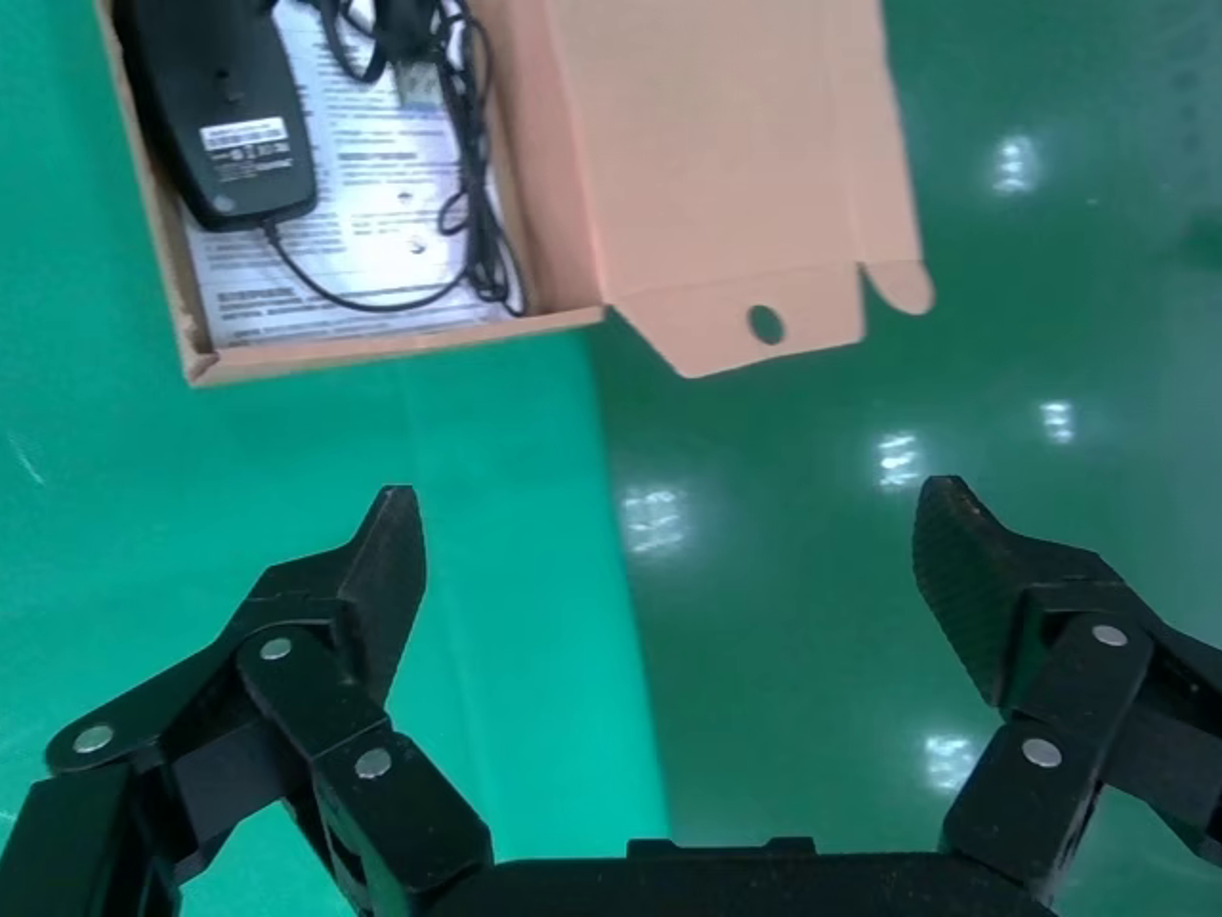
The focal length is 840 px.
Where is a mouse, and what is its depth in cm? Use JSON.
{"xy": [203, 48], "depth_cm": 32.8}
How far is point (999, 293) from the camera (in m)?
0.57
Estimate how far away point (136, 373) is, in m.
0.33
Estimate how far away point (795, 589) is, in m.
0.54
